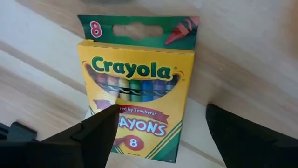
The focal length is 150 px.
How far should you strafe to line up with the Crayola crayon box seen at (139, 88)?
left 1.6 centimetres
